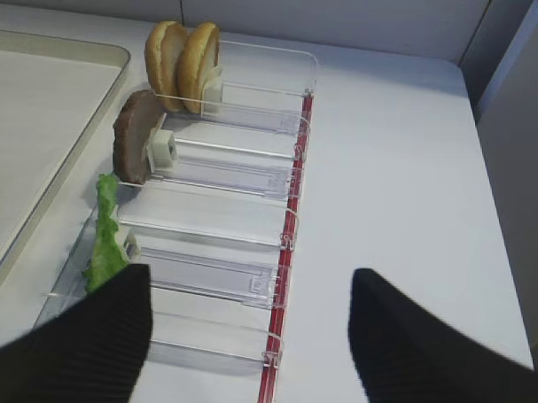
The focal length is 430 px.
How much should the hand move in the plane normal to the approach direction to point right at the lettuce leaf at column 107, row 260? Left 10.0 centimetres and down 8.0 centimetres.
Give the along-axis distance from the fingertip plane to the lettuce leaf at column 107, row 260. About 15.6 centimetres.
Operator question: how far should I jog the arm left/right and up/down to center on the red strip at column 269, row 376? Right 1.0 centimetres and down 17.2 centimetres.
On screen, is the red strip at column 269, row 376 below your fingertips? Yes.
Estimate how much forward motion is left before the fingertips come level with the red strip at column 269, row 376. About 14.5 centimetres.
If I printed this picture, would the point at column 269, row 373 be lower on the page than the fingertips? Yes.
